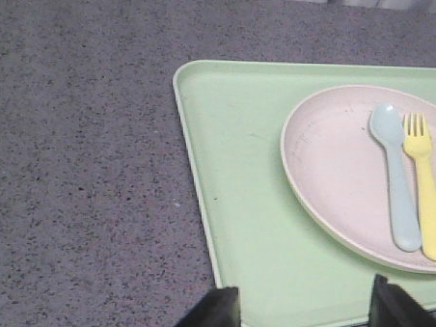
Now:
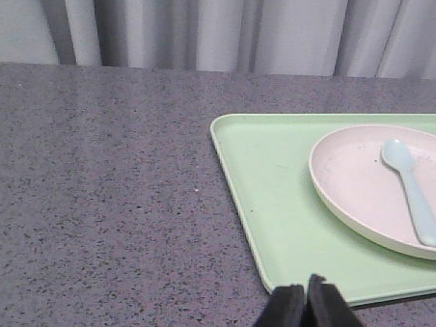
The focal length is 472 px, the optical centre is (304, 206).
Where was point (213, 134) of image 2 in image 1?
[176, 87]
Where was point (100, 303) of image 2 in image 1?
[28, 325]
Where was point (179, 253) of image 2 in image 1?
[126, 255]
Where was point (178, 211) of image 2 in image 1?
[128, 196]
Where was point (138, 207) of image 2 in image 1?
[80, 190]
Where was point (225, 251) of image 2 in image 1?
[180, 253]
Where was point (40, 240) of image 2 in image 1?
out of view
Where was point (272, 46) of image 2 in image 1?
out of view
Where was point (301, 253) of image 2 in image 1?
[267, 257]
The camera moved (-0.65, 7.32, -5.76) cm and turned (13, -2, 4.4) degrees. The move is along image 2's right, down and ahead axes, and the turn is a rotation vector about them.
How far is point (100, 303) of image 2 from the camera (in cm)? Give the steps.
Same point in image 1: (28, 325)
Lens distortion: small
Corrected for the turn = (28, 325) rotated by (-13, 2, -4.4) degrees = (40, 467)
Shift in y = 467 - 303 = 164 px
Pixels from centre = 467 - 206 = 261 px
Depth = (focal length * move down - pixels from centre * move ahead) / shift = (472 * 7.32 - 261 * (-5.76)) / 164 = (3455.04 - (-1503.36)) / 164 = 4958.4 / 164 = 30.2 cm
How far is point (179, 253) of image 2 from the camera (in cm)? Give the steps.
Same point in image 1: (126, 255)
Lens distortion: small
Corrected for the turn = (126, 255) rotated by (-13, 2, -4.4) degrees = (144, 380)
Shift in y = 380 - 253 = 127 px
Pixels from centre = 380 - 206 = 174 px
Depth = (focal length * move down - pixels from centre * move ahead) / shift = (472 * 7.32 - 174 * (-5.76)) / 127 = (3455.04 - (-1002.24)) / 127 = 4457.28 / 127 = 35.1 cm
